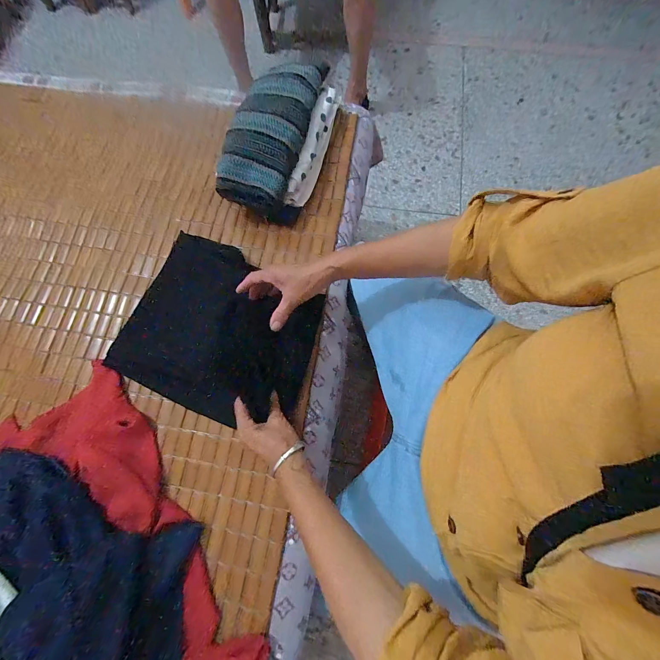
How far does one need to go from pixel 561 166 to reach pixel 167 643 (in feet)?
5.730

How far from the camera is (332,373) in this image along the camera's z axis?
1.657 ft

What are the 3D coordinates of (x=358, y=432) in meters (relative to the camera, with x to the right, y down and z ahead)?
(0.047, 0.168, 0.494)

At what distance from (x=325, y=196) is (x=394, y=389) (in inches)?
14.55

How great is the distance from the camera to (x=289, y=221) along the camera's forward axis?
55.6 cm

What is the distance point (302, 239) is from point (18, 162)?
636mm

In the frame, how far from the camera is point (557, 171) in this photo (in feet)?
3.950

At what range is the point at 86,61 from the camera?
1592 millimetres

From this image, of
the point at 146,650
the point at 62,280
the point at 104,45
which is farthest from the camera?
the point at 104,45

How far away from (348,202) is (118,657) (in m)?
0.741

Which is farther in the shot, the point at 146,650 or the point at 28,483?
the point at 28,483

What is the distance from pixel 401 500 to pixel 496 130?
1.478 meters

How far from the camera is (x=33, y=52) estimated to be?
1.516m

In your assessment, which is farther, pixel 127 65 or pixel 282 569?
pixel 127 65

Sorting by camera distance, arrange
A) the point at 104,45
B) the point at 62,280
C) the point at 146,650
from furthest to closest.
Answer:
the point at 104,45 > the point at 62,280 > the point at 146,650

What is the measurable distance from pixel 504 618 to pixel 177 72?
224.5 centimetres

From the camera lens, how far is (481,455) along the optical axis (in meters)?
0.271

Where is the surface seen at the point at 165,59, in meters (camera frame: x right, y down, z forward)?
(-0.848, -1.392, 1.548)

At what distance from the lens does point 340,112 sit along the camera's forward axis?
23.37 inches

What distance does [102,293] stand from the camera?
557 mm

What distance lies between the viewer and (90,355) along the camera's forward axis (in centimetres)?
52.1

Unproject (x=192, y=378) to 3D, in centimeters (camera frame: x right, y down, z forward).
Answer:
(-22.4, 7.9, 49.1)

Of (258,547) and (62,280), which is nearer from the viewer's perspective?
(258,547)
